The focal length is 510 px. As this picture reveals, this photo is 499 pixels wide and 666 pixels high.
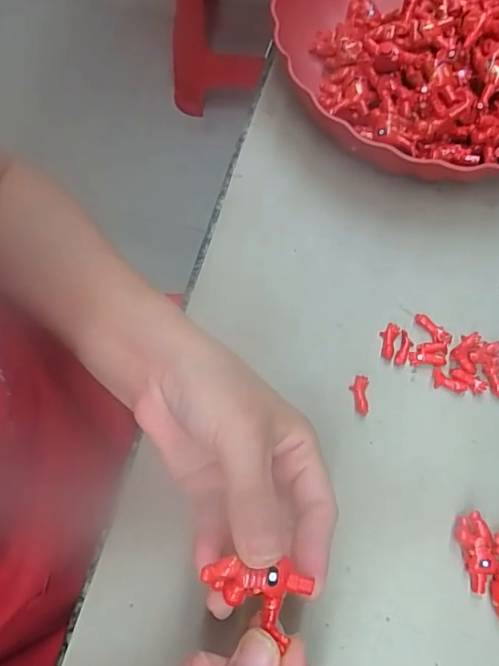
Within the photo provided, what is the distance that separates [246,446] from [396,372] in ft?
0.471

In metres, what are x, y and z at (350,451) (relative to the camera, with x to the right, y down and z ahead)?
(0.062, 0.072, 0.303)

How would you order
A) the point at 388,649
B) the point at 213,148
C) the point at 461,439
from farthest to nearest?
the point at 213,148 > the point at 461,439 > the point at 388,649

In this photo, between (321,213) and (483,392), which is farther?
(321,213)

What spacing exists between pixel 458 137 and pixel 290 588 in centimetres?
30.7

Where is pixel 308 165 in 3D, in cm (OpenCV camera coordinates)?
(4.3, -12.1, 36.7)

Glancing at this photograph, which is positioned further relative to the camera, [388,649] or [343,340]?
[343,340]

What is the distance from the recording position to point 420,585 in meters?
0.277

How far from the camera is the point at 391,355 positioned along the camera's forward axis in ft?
1.049

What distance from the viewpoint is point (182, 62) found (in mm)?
1213

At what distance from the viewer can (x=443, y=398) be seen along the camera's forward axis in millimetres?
312

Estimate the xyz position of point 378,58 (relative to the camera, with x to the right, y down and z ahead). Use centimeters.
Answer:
(8.7, -18.3, 34.0)

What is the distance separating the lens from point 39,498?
0.363 m

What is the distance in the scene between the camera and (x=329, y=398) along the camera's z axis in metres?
0.315

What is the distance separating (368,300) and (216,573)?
20.4 cm

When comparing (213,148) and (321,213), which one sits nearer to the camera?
(321,213)

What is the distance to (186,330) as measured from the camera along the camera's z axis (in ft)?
0.828

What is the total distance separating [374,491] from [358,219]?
18.3cm

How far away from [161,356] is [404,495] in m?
0.166

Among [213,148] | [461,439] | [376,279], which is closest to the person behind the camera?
[461,439]

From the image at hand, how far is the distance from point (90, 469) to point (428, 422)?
24.1 cm

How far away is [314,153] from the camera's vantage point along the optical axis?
36.9 centimetres

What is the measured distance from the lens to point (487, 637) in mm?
267
